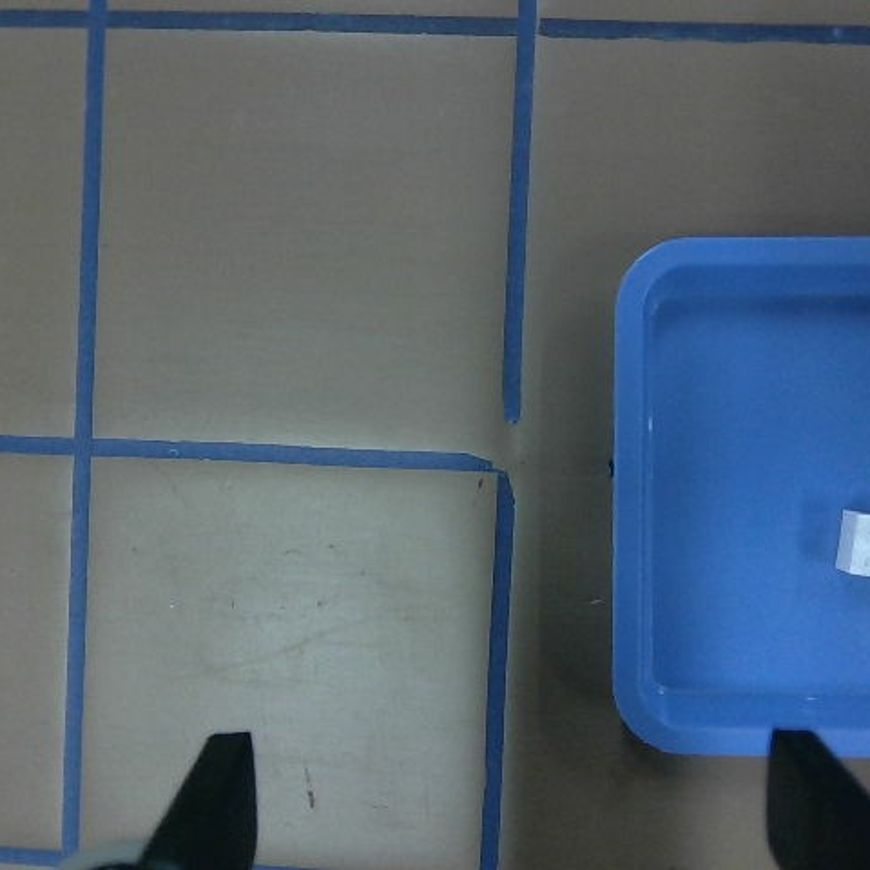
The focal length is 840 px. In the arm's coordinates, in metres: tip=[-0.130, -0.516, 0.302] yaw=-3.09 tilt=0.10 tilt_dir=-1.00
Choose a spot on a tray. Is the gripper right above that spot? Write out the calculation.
Tray: at (805, 379)
Where the gripper would land: (500, 528)
Gap right in the image ≈ 0.167 m
Gap up in the image ≈ 0.081 m
Image right, in the arm's axes = (cos(yaw), sin(yaw)) = (cos(-3.09), sin(-3.09)) = (-0.999, -0.052)
Image up, in the arm's axes = (-sin(yaw), cos(yaw)) = (0.052, -0.999)
Move = gap right × image right + gap up × image up = 0.167 × (-0.999, -0.052) + 0.081 × (0.052, -0.999) = (-0.163, -0.090) m
Target = tip + move = (-0.130, -0.516) + (-0.163, -0.090) = (-0.293, -0.606) m
Distance to move = √((-0.163)² + (-0.090)²) = 0.186 m
Lined up (within 0.02 m)? 0.186 ≥ 0.02, so no
